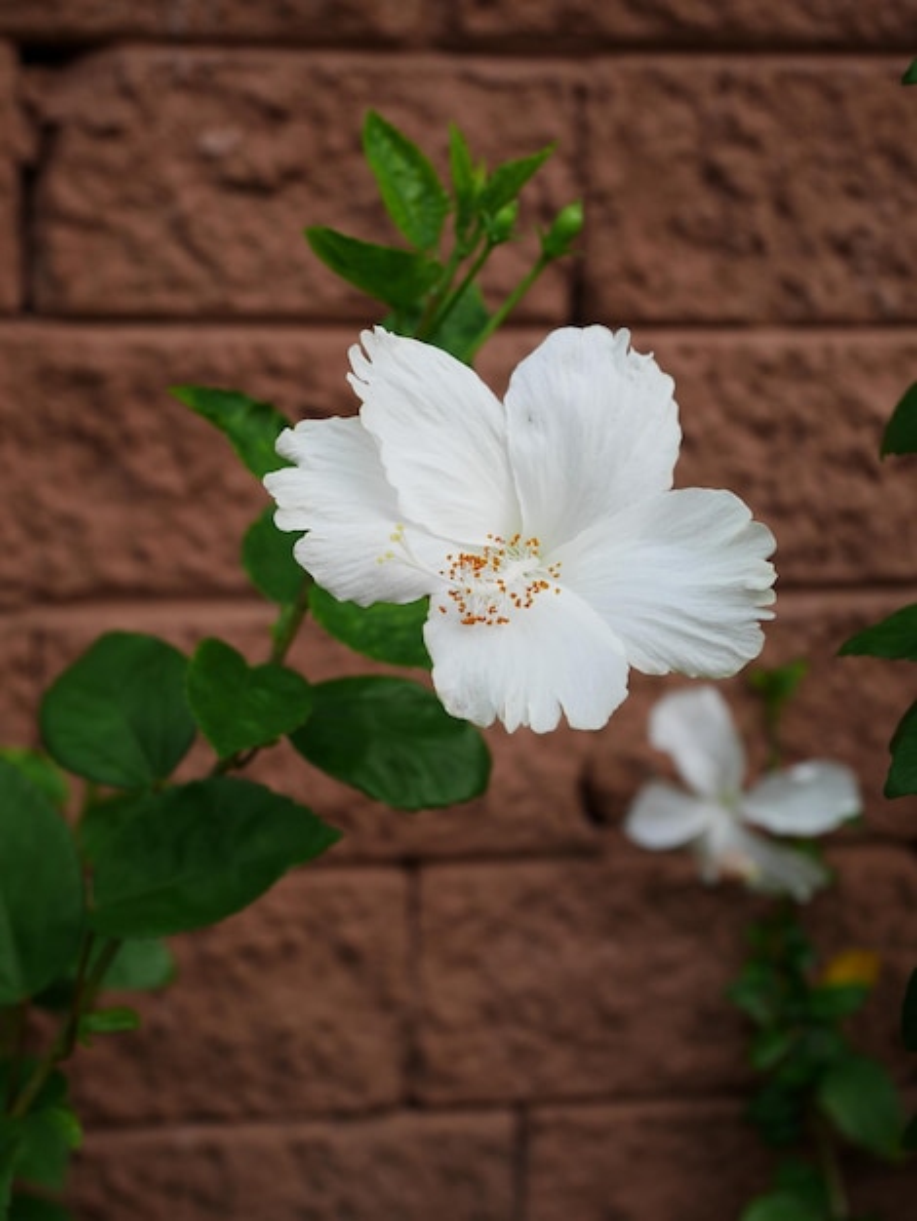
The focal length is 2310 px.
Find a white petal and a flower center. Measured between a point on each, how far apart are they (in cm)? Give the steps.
White petal: at (677, 582), depth ≈ 46.1 cm
Flower center: at (498, 580), depth ≈ 46.8 cm
Offset in the image plane ≈ 3.6 cm
Depth offset = 46.8 − 46.1 = 0.7 cm
Distance = √(offset in the image plane² + depth offset²) = √(3.6² + 0.7²) = 3.7 cm
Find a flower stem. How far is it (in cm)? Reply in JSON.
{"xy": [508, 305], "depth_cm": 50.7}
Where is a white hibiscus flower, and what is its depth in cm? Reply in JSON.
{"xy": [527, 525], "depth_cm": 48.1}
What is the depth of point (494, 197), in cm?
51.0
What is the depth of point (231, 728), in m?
0.485
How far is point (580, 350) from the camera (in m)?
0.472
